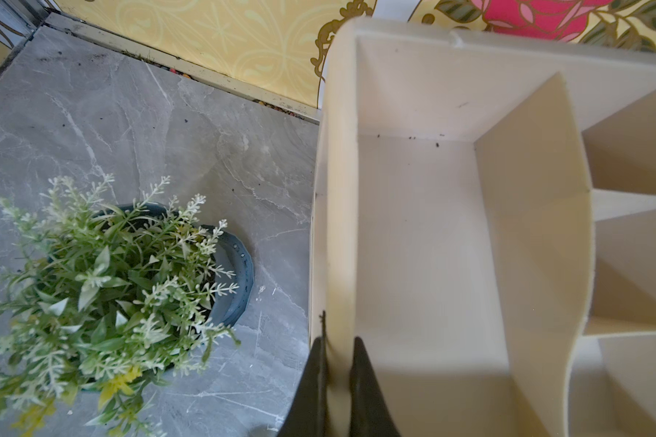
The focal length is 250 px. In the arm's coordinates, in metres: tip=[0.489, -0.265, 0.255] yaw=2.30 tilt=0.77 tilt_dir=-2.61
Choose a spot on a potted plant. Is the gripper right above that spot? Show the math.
Potted plant: at (105, 281)
Going straight down, the gripper lands at: (333, 351)
Gap right in the image ≈ -0.116 m
Gap up in the image ≈ 0.026 m
Image right, in the arm's axes = (cos(yaw), sin(yaw)) = (cos(2.30), sin(2.30)) = (-0.666, 0.746)
Image up, in the arm's axes = (-sin(yaw), cos(yaw)) = (-0.746, -0.666)
Move = gap right * image right + gap up * image up = -0.116 * (-0.666, 0.746) + 0.026 * (-0.746, -0.666) = (0.058, -0.104) m
New position = tip + move = (0.489, -0.265) + (0.058, -0.104) = (0.547, -0.369) m
Distance to move = sqrt(0.058^2 + (-0.104)^2) = 0.119 m
Lined up (within 0.02 m)? 0.119 >= 0.02, so no
